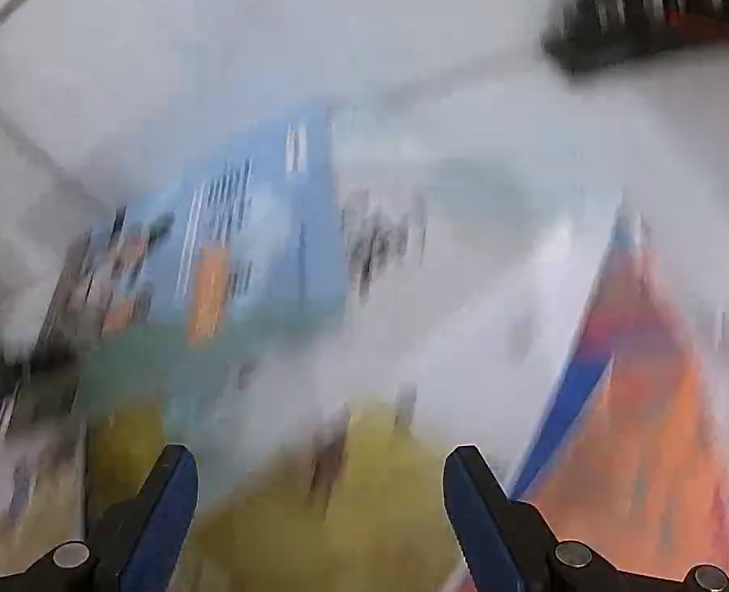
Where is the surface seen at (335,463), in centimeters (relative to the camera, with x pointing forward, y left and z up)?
(16.6, 1.0, -5.8)

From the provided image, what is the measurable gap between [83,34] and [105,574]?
27.0 cm

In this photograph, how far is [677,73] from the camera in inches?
8.87

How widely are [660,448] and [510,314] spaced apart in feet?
0.238

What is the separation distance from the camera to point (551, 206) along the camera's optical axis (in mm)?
200

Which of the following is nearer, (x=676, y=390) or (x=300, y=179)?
(x=676, y=390)

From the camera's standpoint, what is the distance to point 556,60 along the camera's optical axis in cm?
25.7

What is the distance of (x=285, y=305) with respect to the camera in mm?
209

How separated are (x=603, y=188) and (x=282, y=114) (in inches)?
7.49

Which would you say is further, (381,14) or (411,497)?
(381,14)

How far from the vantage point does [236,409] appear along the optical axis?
190 millimetres

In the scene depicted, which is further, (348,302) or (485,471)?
(348,302)

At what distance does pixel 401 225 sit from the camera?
21.2cm

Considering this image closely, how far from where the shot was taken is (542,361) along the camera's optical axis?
0.162 metres

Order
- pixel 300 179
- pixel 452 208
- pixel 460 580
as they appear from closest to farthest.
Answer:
pixel 460 580, pixel 452 208, pixel 300 179

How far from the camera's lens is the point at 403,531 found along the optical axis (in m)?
0.145

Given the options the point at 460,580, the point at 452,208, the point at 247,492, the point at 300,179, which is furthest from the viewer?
the point at 300,179

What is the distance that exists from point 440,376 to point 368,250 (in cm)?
6.5

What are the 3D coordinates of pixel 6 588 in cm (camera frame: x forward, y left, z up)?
(5.7, 6.0, -4.9)

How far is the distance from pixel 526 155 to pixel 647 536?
17.5 centimetres

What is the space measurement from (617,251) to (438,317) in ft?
0.259

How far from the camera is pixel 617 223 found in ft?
0.618

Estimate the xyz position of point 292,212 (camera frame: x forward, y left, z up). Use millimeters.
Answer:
(241, 35, 41)
